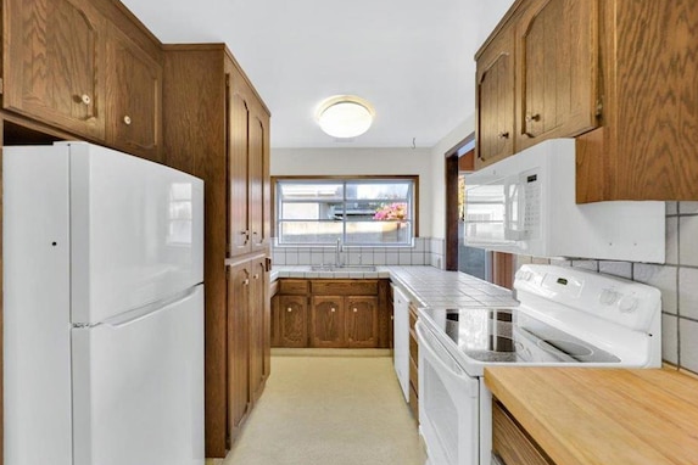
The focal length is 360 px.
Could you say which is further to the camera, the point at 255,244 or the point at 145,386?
the point at 255,244

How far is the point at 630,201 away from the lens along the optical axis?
1.07 m

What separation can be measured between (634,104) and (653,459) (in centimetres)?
82

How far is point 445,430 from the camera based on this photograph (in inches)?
55.2

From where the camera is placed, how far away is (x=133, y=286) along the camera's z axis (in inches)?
43.7

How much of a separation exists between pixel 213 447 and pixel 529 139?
6.72 ft

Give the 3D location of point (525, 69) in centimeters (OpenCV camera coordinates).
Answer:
(66, -61, 138)

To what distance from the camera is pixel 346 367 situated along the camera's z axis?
3305 mm

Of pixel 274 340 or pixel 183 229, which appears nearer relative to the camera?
pixel 183 229

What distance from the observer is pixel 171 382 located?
53.0 inches

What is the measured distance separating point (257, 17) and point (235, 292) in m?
1.37

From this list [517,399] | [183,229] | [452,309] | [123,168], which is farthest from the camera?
[452,309]

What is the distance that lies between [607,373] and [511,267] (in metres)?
3.69

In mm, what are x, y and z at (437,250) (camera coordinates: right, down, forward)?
(927, 187, 3853)

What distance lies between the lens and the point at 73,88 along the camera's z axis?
117cm

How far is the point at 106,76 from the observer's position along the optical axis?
134cm

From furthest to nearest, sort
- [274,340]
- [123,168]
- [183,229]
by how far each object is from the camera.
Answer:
[274,340] → [183,229] → [123,168]

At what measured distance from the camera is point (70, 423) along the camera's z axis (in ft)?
3.08

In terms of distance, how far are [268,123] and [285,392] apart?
2.09m

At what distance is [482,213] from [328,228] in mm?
2807

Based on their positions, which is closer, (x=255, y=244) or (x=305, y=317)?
(x=255, y=244)

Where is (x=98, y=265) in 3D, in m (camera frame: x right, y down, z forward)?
(-0.68, 0.09, 0.96)

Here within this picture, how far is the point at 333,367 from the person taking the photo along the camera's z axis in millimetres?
3300
